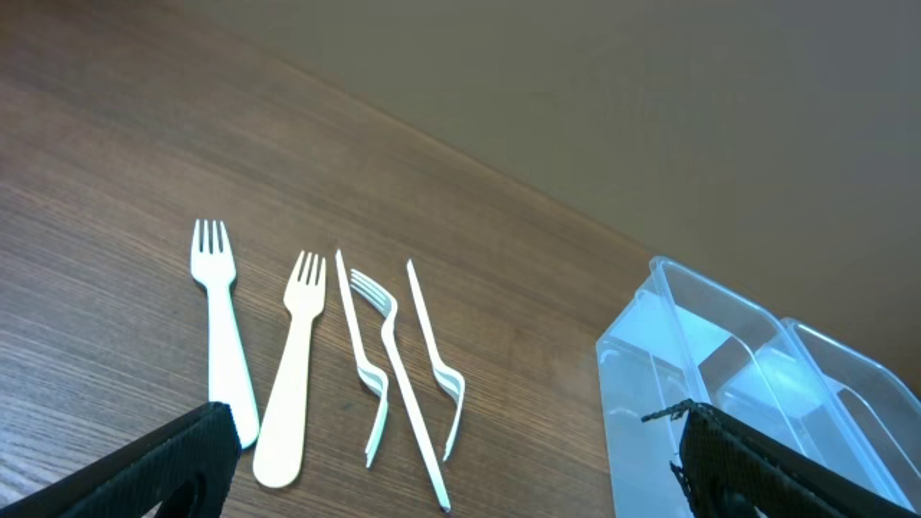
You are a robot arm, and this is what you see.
What movement along the gripper's own three axes takes its tips to the utensil at <279, 448>? left 9.1 cm; down 11.5 cm; forward 9.7 cm
Camera view: the white plastic fork at <371, 374> left or right of the gripper? left
How far forward is the white plastic fork at <371, 374>, measured from the fingertips along where the gripper points? 15.6 cm
